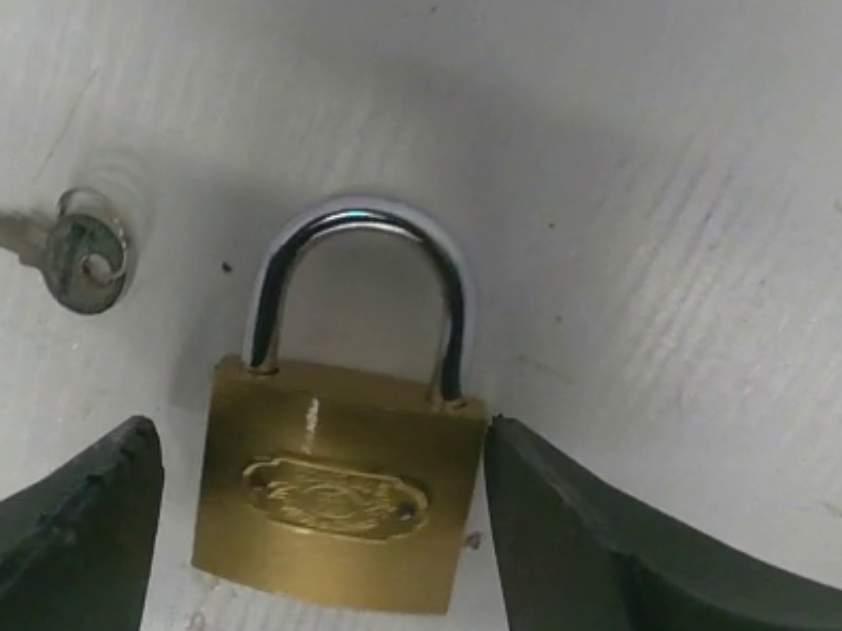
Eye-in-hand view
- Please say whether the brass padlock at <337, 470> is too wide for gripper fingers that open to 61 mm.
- no
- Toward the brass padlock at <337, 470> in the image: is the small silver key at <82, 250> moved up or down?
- down
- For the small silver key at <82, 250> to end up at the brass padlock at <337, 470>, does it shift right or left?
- right
